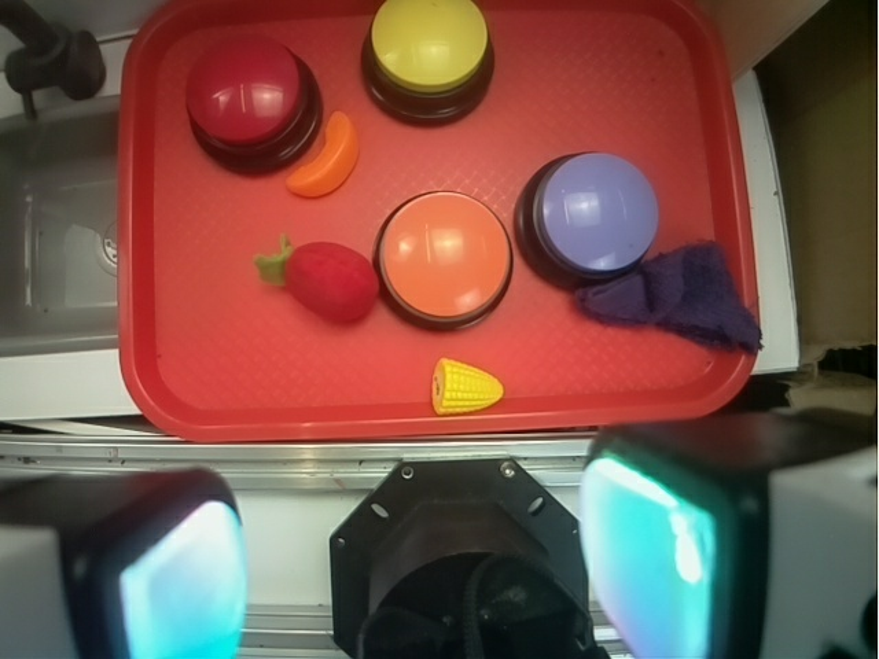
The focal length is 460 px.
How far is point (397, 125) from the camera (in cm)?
29.0
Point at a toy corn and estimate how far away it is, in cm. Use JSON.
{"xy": [466, 387], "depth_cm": 26.6}
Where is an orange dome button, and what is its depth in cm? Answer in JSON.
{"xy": [444, 257], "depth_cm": 25.7}
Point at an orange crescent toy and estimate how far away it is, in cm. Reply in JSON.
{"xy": [326, 159], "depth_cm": 27.3}
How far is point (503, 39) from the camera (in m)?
0.291
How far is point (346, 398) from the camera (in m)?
0.285
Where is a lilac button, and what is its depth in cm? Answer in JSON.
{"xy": [596, 212], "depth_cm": 25.5}
